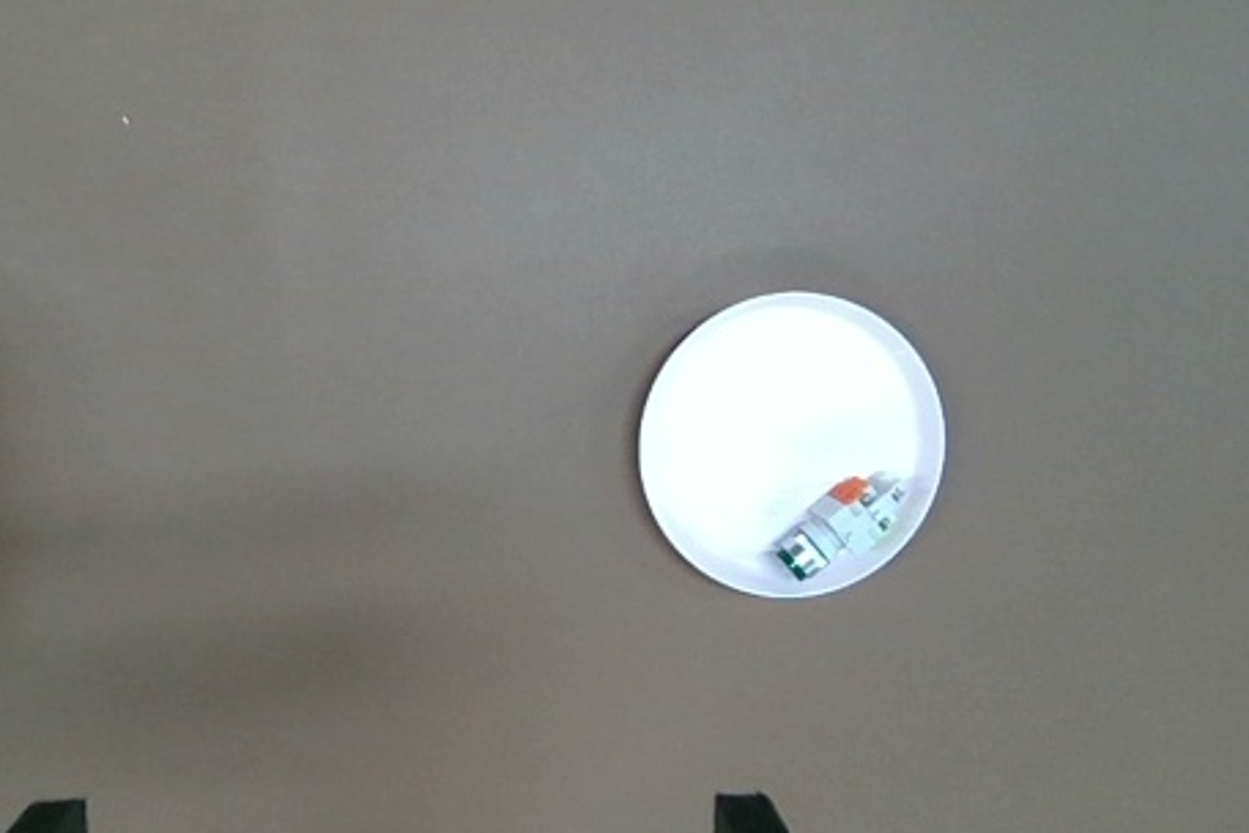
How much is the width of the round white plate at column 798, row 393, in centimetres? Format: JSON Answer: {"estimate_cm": 18.4}
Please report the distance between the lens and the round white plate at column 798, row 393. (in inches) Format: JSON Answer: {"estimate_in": 25.3}
